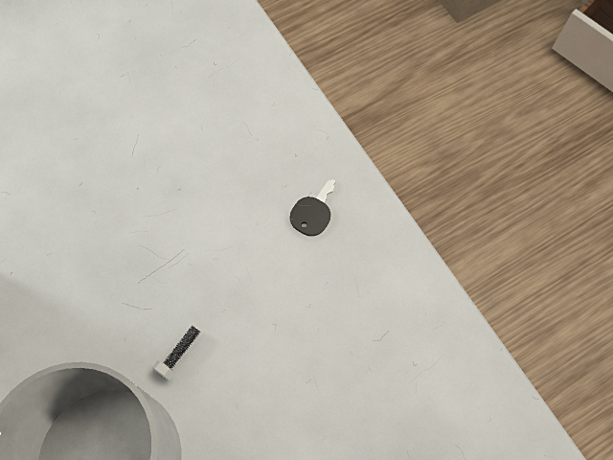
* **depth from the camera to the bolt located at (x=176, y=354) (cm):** 44
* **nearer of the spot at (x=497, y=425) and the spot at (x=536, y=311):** spot at (x=497, y=425)
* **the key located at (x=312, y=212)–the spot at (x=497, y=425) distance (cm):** 18
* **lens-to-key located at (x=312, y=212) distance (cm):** 48
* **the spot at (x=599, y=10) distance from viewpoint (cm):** 132
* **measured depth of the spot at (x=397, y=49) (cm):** 130
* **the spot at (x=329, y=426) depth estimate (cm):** 43
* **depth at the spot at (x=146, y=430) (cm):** 43
